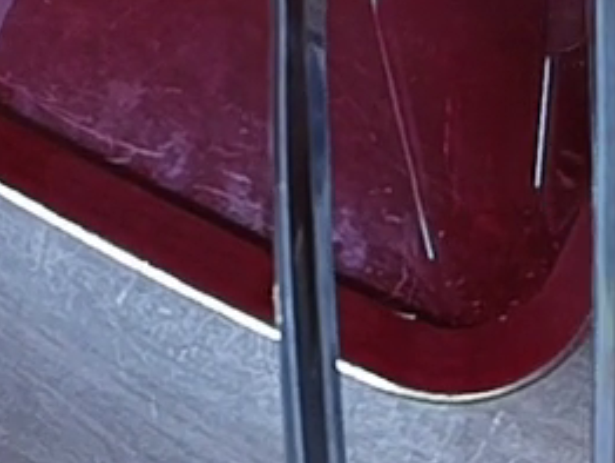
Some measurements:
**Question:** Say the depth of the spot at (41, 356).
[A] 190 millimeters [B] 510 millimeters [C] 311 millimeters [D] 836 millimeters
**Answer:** A

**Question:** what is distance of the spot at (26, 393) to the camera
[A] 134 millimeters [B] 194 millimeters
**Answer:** B

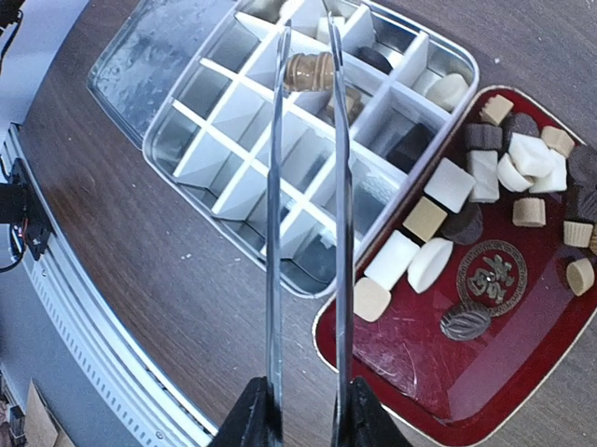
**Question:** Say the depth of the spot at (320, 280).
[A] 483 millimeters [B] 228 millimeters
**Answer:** B

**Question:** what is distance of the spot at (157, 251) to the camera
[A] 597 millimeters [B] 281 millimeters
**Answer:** B

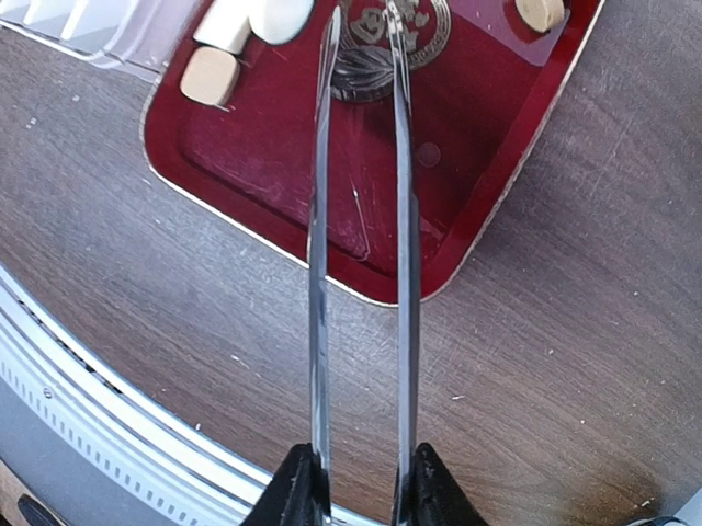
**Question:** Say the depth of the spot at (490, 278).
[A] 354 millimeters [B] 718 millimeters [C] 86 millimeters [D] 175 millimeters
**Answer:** D

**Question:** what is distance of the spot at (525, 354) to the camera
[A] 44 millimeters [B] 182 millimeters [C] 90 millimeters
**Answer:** B

